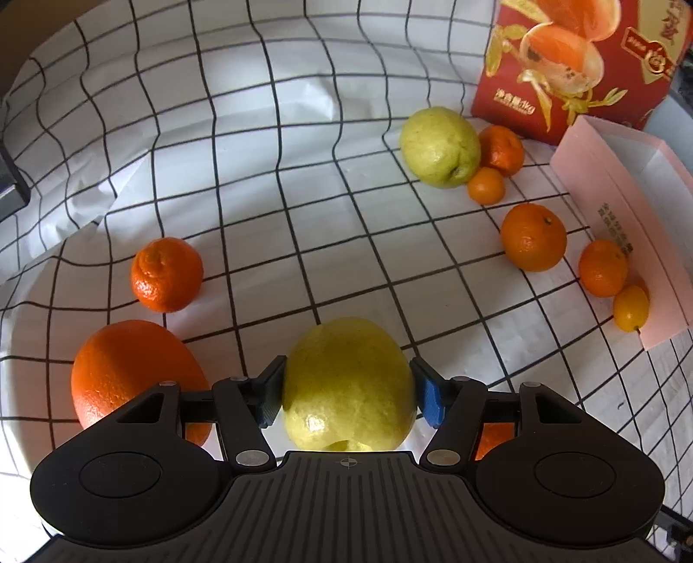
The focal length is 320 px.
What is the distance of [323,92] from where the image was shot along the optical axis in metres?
0.206

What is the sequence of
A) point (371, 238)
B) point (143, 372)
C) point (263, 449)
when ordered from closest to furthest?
point (263, 449), point (143, 372), point (371, 238)

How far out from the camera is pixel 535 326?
0.184 metres

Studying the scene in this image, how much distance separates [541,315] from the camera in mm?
187

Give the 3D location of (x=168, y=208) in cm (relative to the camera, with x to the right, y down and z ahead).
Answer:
(-12.8, -5.6, 20.3)

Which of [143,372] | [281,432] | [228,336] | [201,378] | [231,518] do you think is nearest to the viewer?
[231,518]

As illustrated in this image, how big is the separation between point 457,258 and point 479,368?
7.3 cm

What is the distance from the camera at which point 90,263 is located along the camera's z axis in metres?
0.188

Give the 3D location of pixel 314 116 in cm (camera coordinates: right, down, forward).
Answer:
(-2.4, -12.3, 21.3)

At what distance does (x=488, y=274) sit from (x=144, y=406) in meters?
0.201

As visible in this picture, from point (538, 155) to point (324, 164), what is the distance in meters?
0.214

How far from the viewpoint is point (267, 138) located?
0.208m

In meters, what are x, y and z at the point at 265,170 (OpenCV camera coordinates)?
(-0.060, -0.085, 0.224)

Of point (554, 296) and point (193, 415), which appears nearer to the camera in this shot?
point (193, 415)

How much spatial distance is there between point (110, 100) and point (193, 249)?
148 millimetres

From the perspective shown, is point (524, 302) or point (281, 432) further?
point (524, 302)

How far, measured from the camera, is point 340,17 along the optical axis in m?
0.209

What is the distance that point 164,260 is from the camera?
6.34 inches

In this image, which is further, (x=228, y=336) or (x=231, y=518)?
(x=228, y=336)

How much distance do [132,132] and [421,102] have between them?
24.3 cm

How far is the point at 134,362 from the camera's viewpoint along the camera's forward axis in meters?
0.108

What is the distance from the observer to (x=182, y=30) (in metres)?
0.175

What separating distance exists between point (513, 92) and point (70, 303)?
1.344 ft
